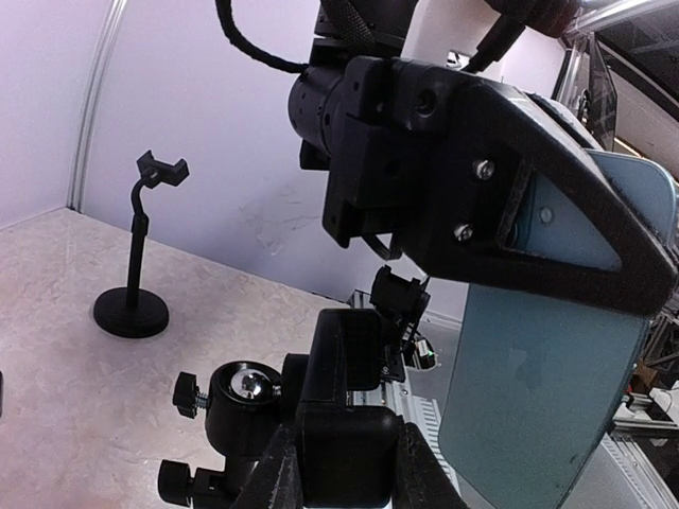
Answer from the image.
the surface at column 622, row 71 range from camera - 258.7 cm.
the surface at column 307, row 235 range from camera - 79.1 cm.
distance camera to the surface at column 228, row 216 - 78.5 cm.
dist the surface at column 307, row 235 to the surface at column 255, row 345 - 32.3 cm.
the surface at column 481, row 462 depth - 13.4 cm.
